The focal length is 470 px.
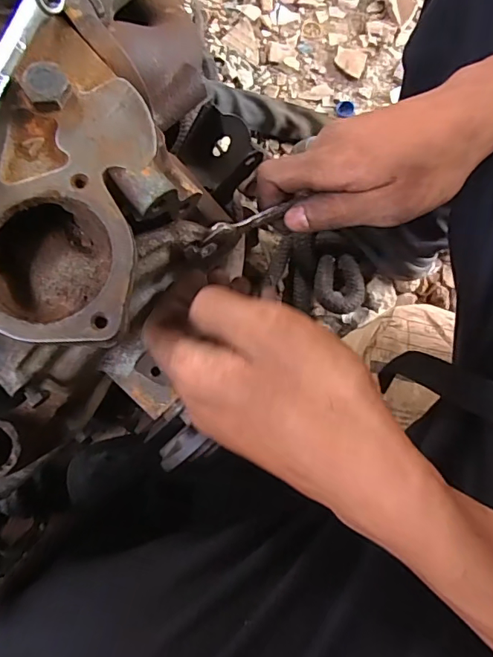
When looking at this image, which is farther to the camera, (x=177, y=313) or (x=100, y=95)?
(x=177, y=313)

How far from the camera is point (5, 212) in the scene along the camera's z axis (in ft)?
0.622

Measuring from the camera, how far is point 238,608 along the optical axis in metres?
0.197

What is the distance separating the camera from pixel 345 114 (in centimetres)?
81.4

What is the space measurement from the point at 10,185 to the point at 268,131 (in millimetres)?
672

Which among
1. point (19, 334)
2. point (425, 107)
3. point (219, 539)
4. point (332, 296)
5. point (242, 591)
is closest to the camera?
point (19, 334)

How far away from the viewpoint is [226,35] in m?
0.836

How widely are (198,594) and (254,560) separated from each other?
3.1 centimetres

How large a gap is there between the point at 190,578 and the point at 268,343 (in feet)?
0.340

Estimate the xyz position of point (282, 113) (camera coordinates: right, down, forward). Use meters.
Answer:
(0.061, -0.367, 0.774)

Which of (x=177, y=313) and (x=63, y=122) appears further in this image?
(x=177, y=313)

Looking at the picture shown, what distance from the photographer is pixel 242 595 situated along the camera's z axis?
0.202 meters

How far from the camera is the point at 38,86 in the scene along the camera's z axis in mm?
188

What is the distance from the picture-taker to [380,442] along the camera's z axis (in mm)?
186

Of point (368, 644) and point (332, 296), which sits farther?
point (332, 296)

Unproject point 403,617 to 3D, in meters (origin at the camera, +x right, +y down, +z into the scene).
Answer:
(0.066, 0.123, 0.215)

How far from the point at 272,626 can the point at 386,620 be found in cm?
5.2

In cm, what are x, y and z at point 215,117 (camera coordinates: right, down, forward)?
(-3.6, -24.1, 51.5)

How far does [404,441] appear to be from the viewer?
0.614ft

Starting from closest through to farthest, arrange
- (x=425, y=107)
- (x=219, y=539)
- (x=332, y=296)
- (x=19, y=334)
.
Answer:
1. (x=19, y=334)
2. (x=219, y=539)
3. (x=425, y=107)
4. (x=332, y=296)

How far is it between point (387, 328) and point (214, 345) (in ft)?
1.194

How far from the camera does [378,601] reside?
21.7cm

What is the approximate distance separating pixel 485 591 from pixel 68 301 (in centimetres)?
20.4
